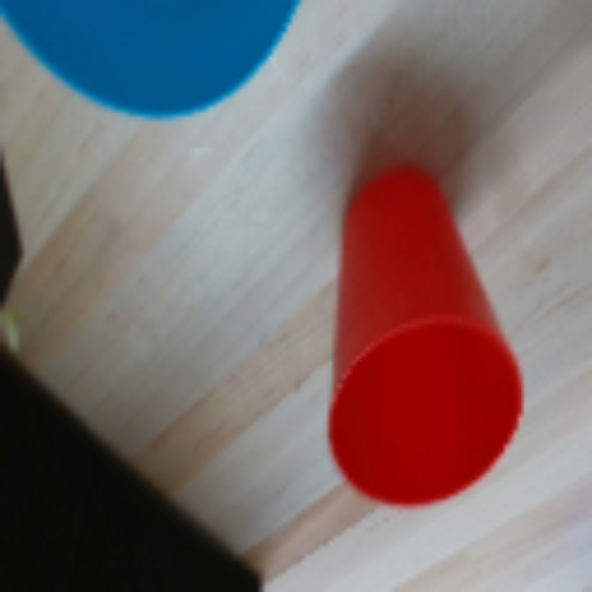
Question: For my depth test, please say which of the point at (150, 53) and the red cup at (423, 349) is the farther object.
Answer: I'd go with the red cup.

Question: For the log: distance between the red cup at (423, 349) and the spot at pixel (275, 552)? I need it in cm.
Answer: Approximately 19.5 centimetres.

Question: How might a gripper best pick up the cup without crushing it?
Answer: Grip its sides gently

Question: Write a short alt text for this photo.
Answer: Red cup on a wooden surface

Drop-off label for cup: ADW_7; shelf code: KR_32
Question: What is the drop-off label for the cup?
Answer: ADW_7

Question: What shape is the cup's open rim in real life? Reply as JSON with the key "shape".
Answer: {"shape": "circle"}

